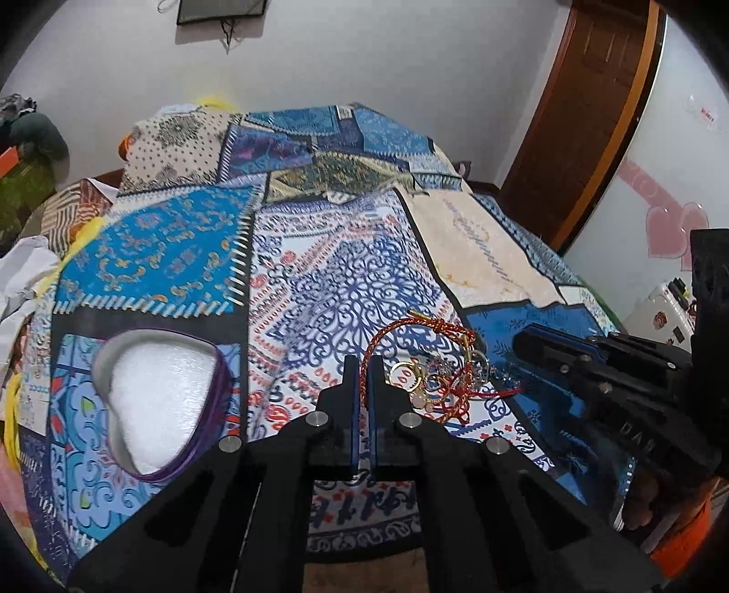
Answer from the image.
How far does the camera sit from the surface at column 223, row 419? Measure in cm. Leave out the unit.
14.3

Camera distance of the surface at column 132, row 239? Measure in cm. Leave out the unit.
21.1

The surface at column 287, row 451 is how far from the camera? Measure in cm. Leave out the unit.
6.6

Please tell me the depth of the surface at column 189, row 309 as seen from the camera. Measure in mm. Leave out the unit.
197

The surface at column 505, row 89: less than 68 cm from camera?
No

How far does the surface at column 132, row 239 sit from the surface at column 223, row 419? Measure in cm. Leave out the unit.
21.4

